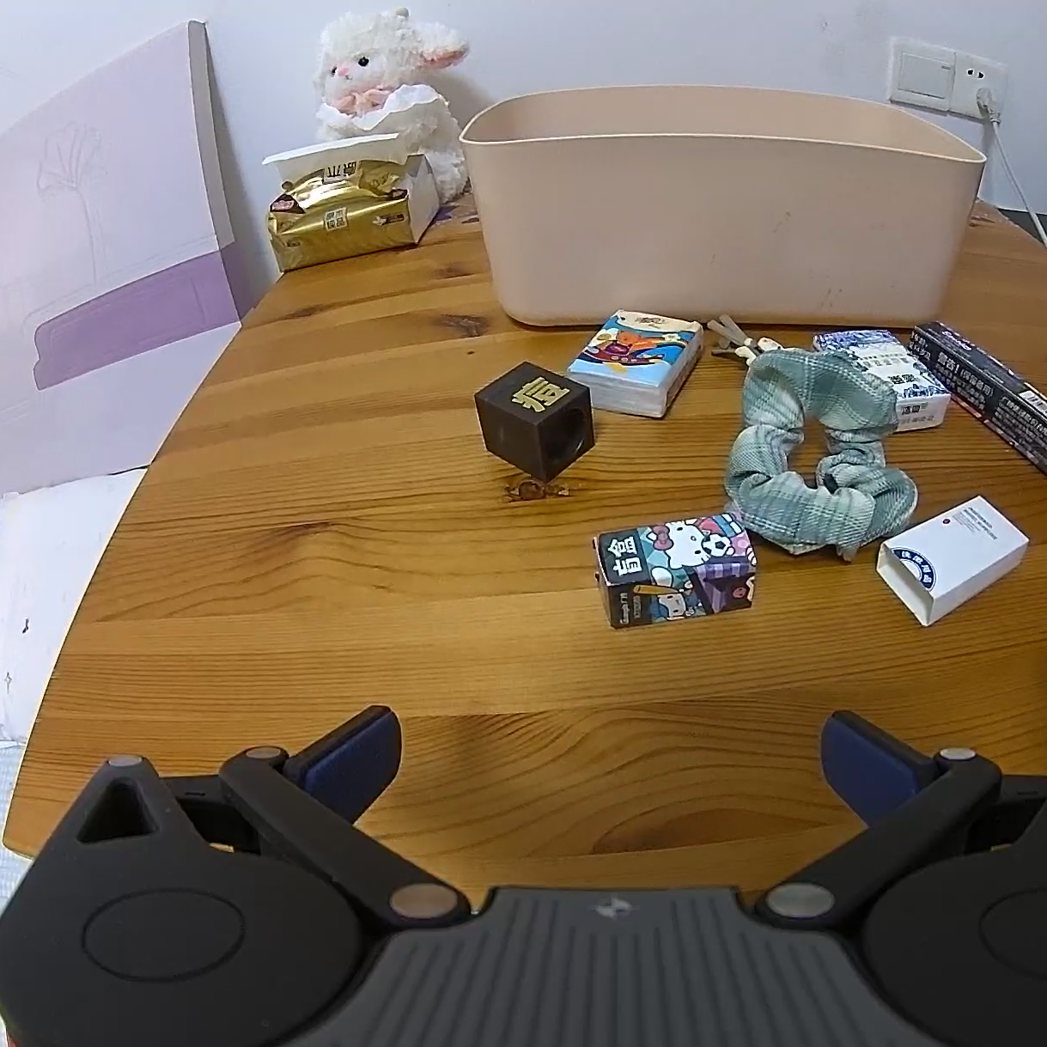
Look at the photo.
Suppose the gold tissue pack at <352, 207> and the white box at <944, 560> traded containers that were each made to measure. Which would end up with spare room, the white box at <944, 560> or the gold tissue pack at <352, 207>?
The white box.
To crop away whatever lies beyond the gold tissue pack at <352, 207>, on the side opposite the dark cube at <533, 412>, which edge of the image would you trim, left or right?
Left.
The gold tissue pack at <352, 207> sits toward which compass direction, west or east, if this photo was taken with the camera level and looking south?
East.
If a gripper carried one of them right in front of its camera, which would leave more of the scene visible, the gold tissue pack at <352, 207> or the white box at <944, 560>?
The white box.
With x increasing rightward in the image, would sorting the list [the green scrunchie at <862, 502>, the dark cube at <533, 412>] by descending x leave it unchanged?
Yes.
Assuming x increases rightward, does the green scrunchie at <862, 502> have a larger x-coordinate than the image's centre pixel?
Yes.
